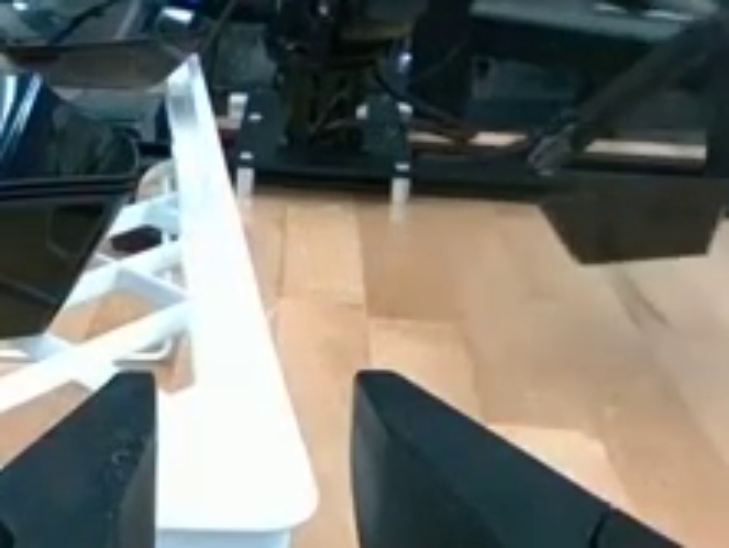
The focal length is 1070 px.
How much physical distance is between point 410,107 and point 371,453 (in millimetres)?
734

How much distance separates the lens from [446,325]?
0.573m

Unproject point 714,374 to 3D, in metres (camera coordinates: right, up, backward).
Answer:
(0.163, -0.048, -0.554)

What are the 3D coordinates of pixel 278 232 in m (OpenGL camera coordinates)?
(-0.056, 0.026, -0.680)

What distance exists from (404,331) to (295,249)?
4.60 inches

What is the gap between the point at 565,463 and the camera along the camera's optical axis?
460 millimetres

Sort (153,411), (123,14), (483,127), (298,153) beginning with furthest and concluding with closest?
(483,127)
(298,153)
(123,14)
(153,411)

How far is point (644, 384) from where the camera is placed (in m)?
0.538

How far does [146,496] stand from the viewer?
0.087 m

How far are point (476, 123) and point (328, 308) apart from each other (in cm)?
37.2

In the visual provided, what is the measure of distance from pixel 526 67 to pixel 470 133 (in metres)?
0.366

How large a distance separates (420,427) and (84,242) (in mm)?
121

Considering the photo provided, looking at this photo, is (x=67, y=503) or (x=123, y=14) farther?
(x=123, y=14)

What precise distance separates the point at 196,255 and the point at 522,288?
42.7 cm

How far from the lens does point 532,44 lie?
1.166 m

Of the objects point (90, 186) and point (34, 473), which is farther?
point (90, 186)

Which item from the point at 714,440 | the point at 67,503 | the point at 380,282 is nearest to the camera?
the point at 67,503

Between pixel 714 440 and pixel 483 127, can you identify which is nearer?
pixel 714 440

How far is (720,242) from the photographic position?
74.2 centimetres

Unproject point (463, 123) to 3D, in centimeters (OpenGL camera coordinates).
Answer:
(7.3, 11.7, -85.1)

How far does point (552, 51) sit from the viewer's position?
115.7 centimetres

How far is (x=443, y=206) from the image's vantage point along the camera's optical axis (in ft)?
2.468

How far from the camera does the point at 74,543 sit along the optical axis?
0.067 m
